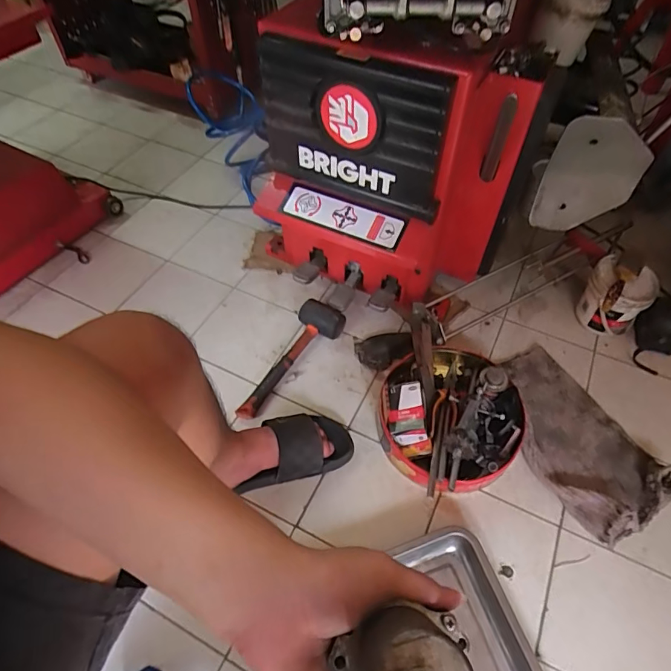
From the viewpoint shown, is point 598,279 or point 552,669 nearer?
point 552,669

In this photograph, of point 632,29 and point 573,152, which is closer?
point 573,152

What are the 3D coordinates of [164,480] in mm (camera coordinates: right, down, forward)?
(-98, 84, 264)

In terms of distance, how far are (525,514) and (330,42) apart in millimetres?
796

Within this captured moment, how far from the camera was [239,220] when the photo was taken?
1173mm

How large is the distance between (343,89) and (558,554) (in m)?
0.798

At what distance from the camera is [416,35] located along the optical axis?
25.47 inches

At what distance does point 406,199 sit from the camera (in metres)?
0.785

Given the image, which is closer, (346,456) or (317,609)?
(317,609)

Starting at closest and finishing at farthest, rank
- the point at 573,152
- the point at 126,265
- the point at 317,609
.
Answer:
the point at 317,609 < the point at 573,152 < the point at 126,265

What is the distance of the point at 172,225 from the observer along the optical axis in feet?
3.819

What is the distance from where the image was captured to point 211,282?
1065 millimetres

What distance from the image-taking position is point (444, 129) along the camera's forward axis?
66.6cm

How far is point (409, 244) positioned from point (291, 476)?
45.8 cm

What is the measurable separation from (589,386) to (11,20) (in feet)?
4.187

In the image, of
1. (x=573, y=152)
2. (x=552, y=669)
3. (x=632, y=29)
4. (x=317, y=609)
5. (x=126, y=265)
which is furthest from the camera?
(x=632, y=29)

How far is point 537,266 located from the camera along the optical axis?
96.1 centimetres

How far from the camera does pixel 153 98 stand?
1426 millimetres

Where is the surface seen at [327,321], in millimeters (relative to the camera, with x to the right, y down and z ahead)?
(-15, -29, 920)

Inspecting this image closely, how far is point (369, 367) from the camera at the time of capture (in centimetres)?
92.0

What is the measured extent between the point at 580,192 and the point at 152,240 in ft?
3.151

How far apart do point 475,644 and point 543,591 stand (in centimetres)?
13.6

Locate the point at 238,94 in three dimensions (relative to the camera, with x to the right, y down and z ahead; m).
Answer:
(-0.261, -0.651, 1.228)
